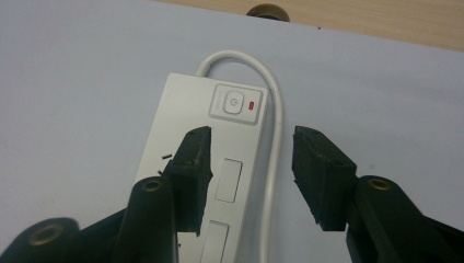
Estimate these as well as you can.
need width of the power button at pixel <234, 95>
1.4cm
